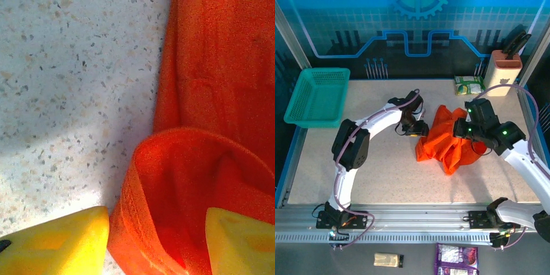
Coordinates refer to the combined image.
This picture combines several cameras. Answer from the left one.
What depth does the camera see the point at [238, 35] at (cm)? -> approx. 13.3cm
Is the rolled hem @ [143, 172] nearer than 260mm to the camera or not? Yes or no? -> yes
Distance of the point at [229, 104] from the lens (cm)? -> approx. 14.1cm
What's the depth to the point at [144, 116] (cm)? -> approx. 13.5cm
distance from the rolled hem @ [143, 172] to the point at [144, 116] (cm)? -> approx. 3.4cm
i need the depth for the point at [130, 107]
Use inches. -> approx. 5.2in
